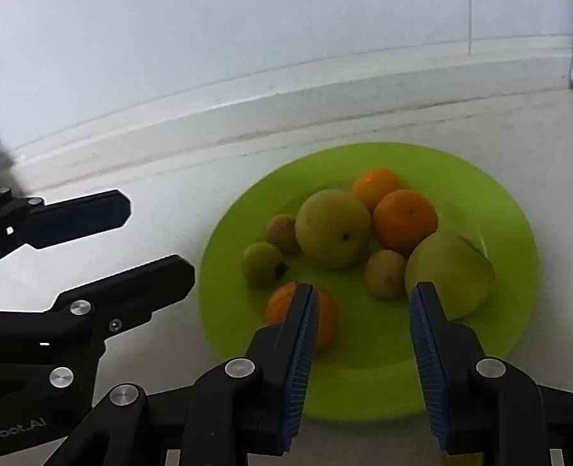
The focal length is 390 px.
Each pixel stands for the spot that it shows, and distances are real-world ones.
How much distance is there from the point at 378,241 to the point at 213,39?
24.7 centimetres

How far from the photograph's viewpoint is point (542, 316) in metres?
0.198

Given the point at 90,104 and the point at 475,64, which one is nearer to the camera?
the point at 475,64

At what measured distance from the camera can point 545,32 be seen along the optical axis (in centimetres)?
30.7

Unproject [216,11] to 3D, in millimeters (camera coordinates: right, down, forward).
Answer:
(-73, -199, 319)

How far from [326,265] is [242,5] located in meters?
0.245

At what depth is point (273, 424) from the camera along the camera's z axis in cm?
7.3

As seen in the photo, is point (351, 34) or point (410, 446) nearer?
point (410, 446)

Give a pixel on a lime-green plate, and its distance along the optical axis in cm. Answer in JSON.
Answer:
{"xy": [511, 259], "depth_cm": 21.2}

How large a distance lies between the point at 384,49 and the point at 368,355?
284 mm

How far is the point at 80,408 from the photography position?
88 millimetres

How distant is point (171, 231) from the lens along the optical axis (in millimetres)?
337

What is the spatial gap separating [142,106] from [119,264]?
0.176 meters

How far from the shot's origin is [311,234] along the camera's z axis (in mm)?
238

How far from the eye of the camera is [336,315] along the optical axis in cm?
21.2

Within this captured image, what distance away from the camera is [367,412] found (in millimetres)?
180

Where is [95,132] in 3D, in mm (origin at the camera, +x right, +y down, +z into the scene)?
(-229, -108, 415)

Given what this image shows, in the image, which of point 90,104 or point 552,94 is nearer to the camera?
point 552,94
